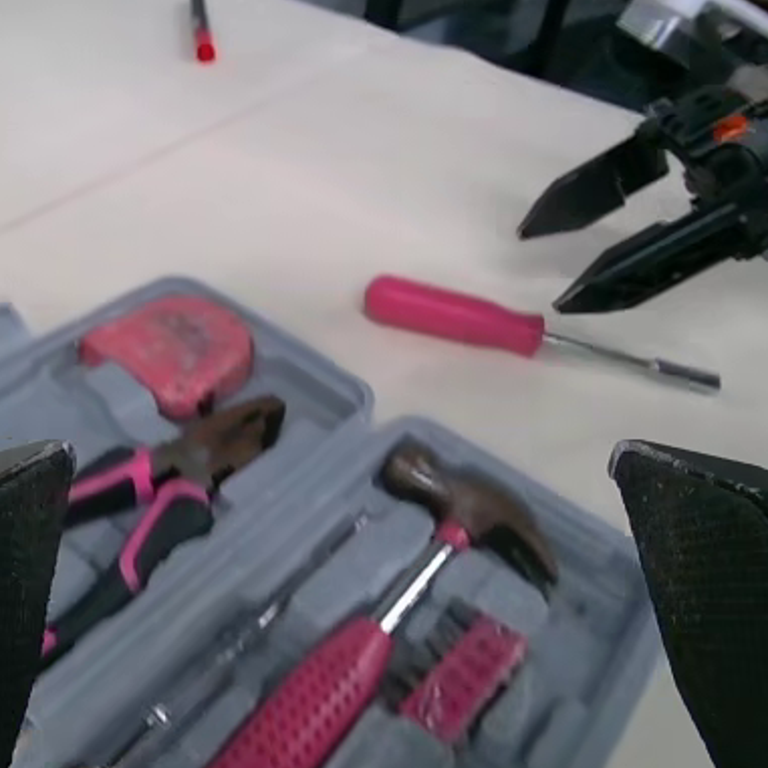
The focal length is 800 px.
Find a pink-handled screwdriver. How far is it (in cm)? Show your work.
Position in the image: (406, 305)
Edges: (365, 294), (721, 383)
Apparent size = √((721 − 365)² + (383 − 294)²) = 367 px
Actual size ≈ 17.6 cm
Distance = focal length × actual size ÷ apparent size = 800 × 17.6 ÷ 367 = 38.4 cm
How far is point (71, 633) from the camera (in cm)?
23.2
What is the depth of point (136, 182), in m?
0.46
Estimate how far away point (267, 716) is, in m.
0.22
